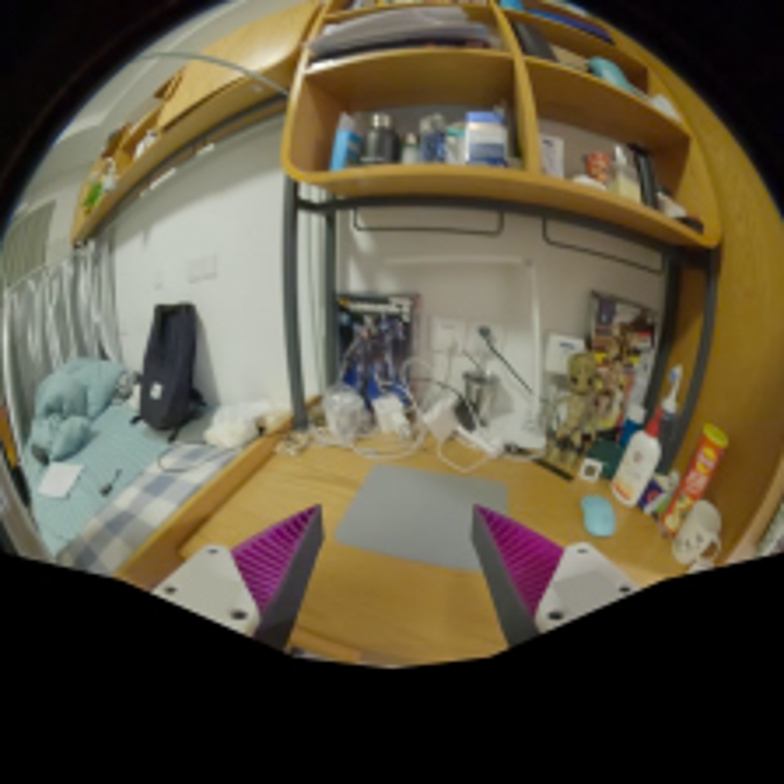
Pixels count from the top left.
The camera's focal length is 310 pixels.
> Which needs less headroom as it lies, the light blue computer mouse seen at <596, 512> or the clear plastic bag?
the light blue computer mouse
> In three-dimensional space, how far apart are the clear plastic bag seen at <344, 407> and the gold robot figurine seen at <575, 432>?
513 mm
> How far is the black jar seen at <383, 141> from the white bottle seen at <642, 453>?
720 mm
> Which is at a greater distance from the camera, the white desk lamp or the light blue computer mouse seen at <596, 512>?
the white desk lamp
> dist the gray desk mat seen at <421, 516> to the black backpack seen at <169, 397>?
967 mm
